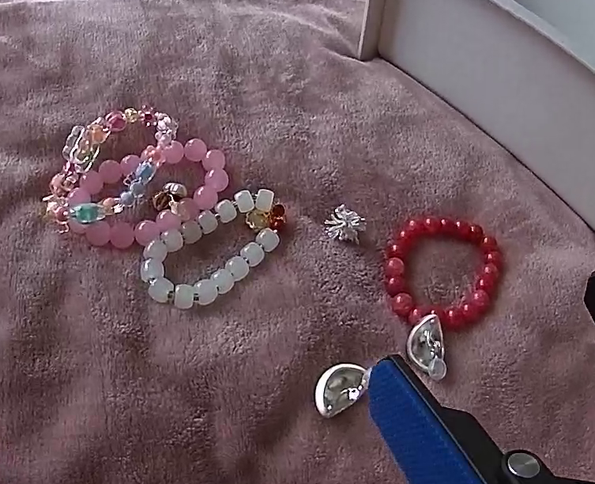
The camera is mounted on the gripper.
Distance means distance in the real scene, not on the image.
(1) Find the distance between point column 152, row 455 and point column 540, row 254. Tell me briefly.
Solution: 8.9 in or so.
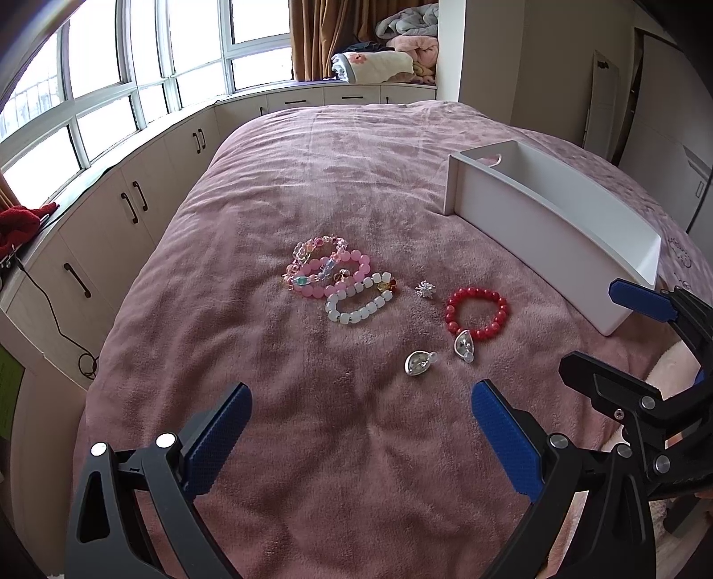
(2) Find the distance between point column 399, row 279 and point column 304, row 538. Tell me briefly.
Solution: 10.0 in or so.
